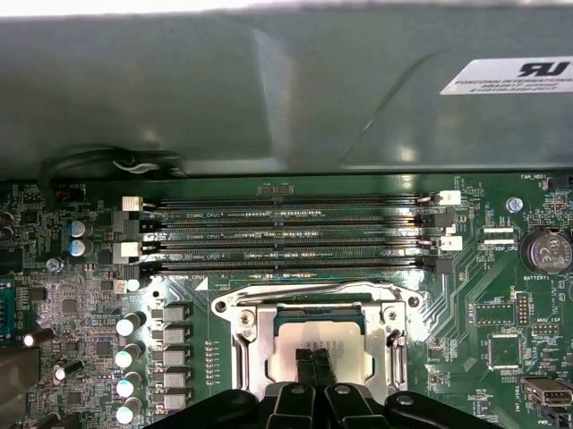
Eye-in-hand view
Input: Please give distance of the coin battery at 545,251 from the cpu cover at 251,338.
a) 0.148 m
b) 0.069 m
Output: a) 0.148 m
Input: From where this photo was taken, how far away is the coin battery at 545,251?
a) 0.169 m
b) 0.110 m
c) 0.260 m
Output: a) 0.169 m
Input: From the camera, how far is the spot at pixel 116,271?
a) 0.086 m
b) 0.042 m
c) 0.174 m
Output: c) 0.174 m
Input: What's the camera's distance to the cpu cover at 251,338?
a) 0.116 m
b) 0.170 m
c) 0.248 m
Output: b) 0.170 m
